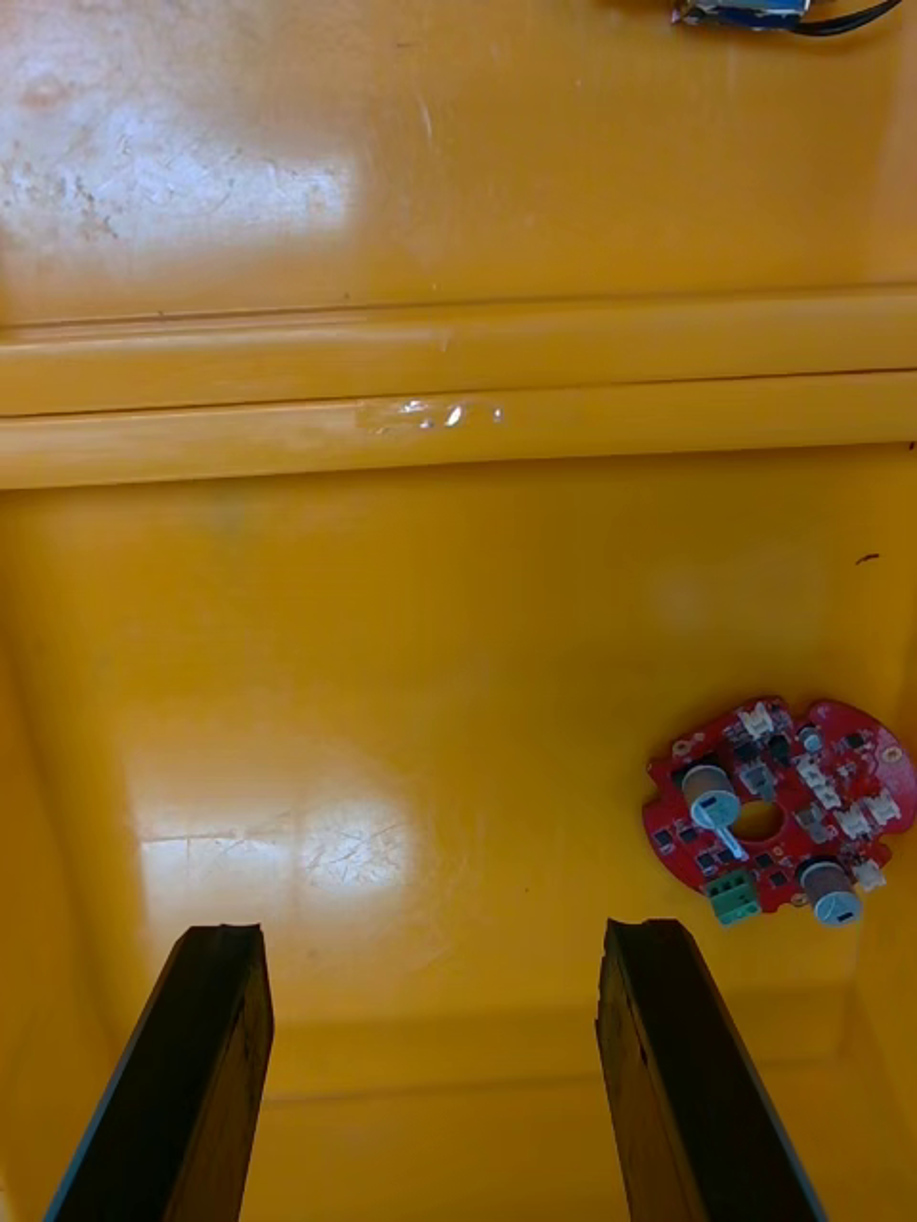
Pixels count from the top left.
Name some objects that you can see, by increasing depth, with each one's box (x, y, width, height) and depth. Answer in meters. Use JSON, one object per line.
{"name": "yellow plastic bin", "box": [0, 0, 917, 1222], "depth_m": 0.161}
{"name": "red circuit board", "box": [644, 697, 273, 216], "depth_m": 0.252}

